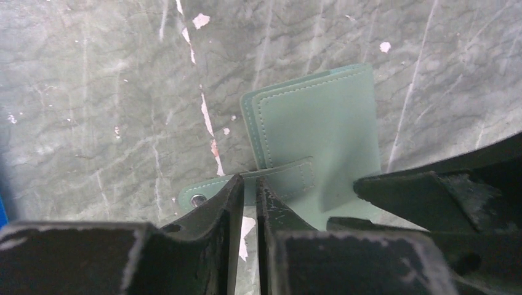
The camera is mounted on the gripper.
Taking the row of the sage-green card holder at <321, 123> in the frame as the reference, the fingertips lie below it.
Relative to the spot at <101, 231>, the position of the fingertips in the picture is higher.
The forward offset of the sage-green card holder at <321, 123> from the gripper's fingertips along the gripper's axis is 2.9 centimetres.
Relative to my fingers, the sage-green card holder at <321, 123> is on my right.
